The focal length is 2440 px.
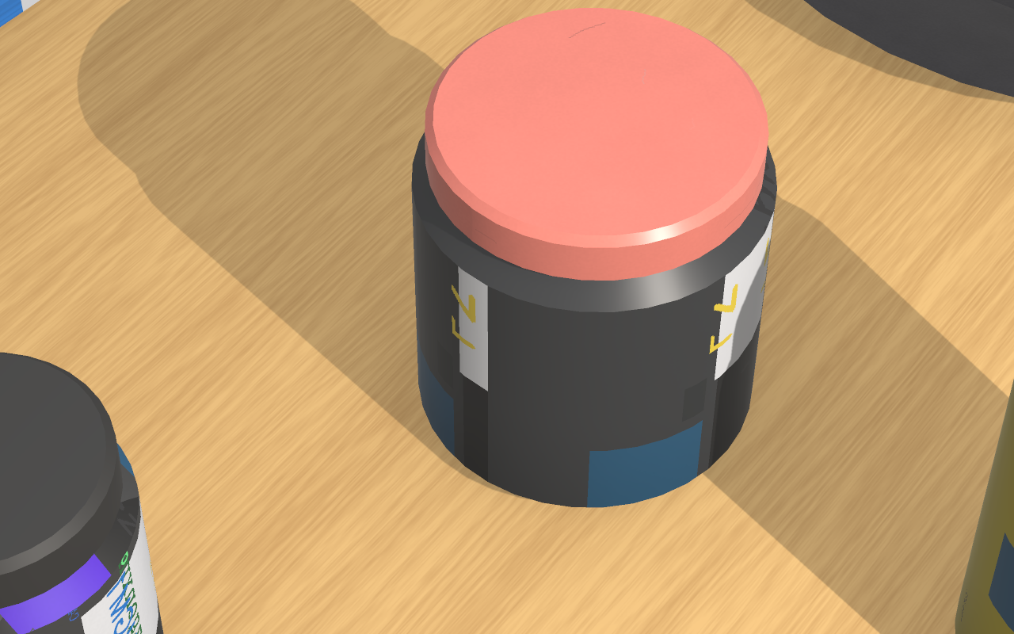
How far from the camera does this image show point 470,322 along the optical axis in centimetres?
58.7

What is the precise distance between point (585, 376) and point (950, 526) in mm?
111

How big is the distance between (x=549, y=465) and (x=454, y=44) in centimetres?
18.4

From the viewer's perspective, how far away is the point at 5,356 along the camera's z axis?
0.53m

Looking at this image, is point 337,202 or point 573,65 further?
point 337,202

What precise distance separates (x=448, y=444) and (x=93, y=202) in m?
0.14

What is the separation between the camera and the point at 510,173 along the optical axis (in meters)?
0.57

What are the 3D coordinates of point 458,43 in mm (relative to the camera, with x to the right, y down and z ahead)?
(-15, -84, 748)

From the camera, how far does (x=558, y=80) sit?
0.59 meters

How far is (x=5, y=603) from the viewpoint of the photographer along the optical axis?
49.7 cm

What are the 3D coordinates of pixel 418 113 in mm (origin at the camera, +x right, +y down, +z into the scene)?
(-26, -61, 727)

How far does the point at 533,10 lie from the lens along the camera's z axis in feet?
2.49

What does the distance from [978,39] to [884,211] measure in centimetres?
6.9

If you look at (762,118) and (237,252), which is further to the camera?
(237,252)

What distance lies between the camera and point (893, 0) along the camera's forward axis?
0.74m

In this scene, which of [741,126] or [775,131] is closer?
[741,126]

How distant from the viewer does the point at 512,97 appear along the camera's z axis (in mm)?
585
